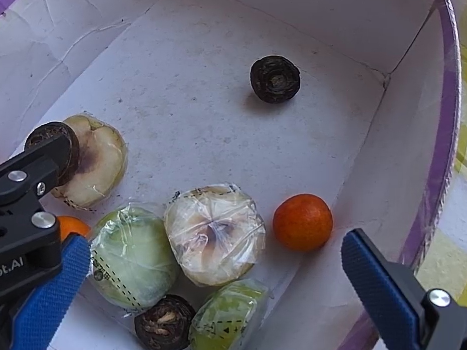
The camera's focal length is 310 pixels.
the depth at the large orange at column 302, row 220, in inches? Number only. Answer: 7.0
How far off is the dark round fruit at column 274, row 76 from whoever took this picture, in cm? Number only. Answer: 22.6
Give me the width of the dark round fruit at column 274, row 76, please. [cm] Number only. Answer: 3.9
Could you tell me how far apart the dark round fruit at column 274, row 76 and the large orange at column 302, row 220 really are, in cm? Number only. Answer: 11.0
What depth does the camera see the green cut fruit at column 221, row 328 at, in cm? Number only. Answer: 14.6
